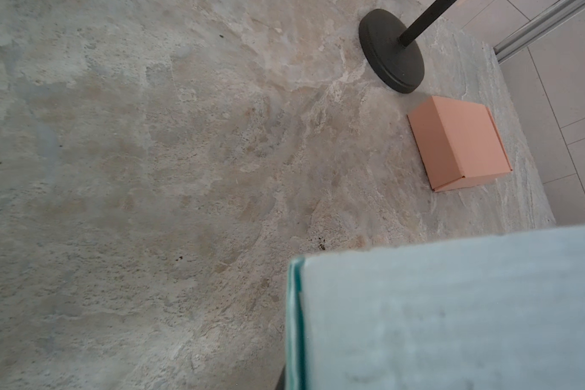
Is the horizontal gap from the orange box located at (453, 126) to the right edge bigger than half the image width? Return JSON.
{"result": "no"}
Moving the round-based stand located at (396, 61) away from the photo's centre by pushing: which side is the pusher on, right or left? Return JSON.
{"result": "left"}
